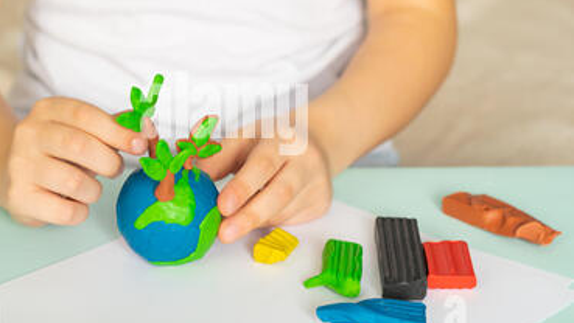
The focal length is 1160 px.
[request] At what distance from the camera does the green plasticine block seen at (339, 267) appear (millimetres)? Format: JSON
[reply] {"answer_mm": 594}
[request] What's the straight distance from the black plasticine block seen at (400, 258) over to point (162, 275) (millimetres)? Format: JSON
[reply] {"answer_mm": 123}
[request] what is distance of the black plasticine block seen at (400, 258) to the camera
(in millimetres) Format: JSON
[reply] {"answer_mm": 599}
[request] the plasticine globe further than 1000 mm from cam
Format: JSON
[reply] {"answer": false}
[request] What's the distance to the red plasticine block seen at (448, 264) from the camera position (millimetres)? Format: JSON
[reply] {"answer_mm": 597}
[request] How much more depth does the brown plasticine piece seen at (497, 218) have than the blue plasticine block seen at (378, 317) (millimetres)? Format: JSON
[reply] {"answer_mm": 99}
[request] Can you tell if point (92, 177) is more than 300 mm away from the camera? Format: JSON
[reply] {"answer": true}
[request] Need depth of point (162, 275) from the camera. (in millimetres) Format: JSON
[reply] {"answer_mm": 603}
